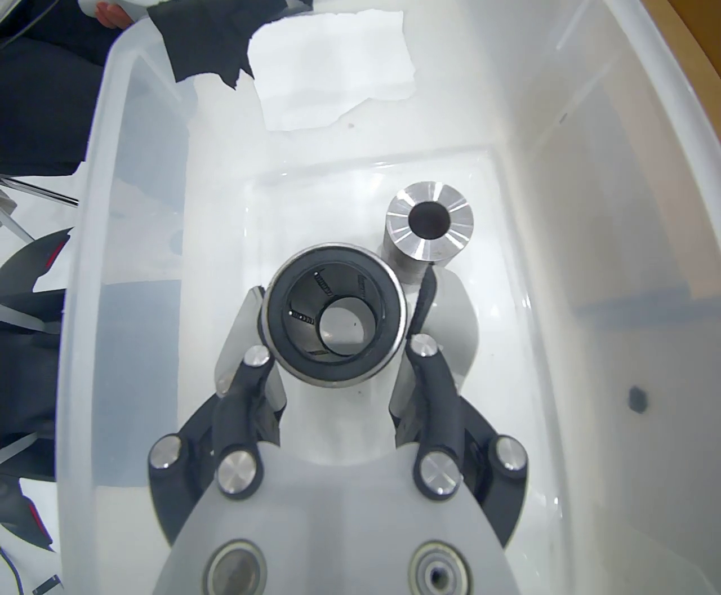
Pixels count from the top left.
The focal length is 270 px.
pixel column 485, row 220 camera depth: 168 millimetres.
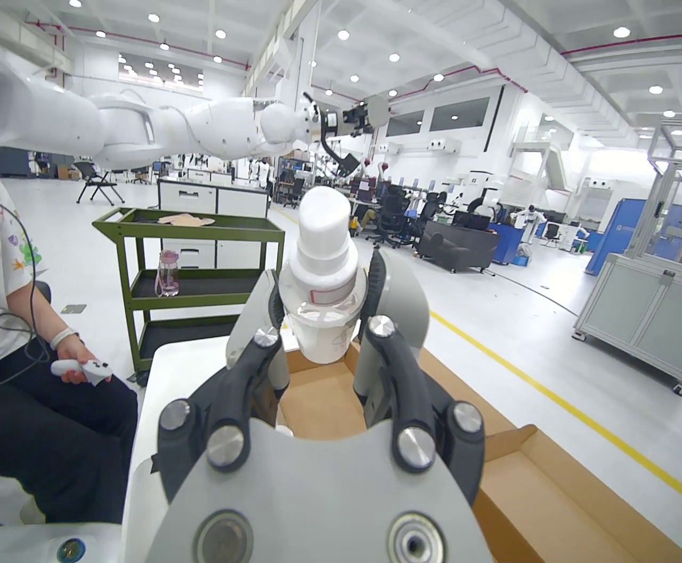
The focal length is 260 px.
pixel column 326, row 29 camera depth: 3889 millimetres.
